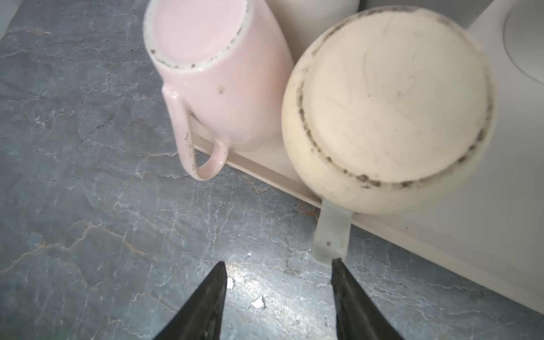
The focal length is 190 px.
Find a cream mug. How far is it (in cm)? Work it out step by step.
Position in the image: (388, 117)
Edges: (323, 34), (427, 202)
Span in pixels = sqrt((427 - 323)**2 + (202 - 34)**2) = 198 px
Actual span ~ 7.5 cm
Depth = focal length * actual span / span in pixels = 190 * 7.5 / 198 = 7.2 cm
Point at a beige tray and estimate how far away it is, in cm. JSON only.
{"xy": [478, 233], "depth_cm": 14.0}
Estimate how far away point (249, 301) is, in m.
0.17
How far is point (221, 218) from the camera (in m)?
0.18
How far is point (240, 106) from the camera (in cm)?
9.9
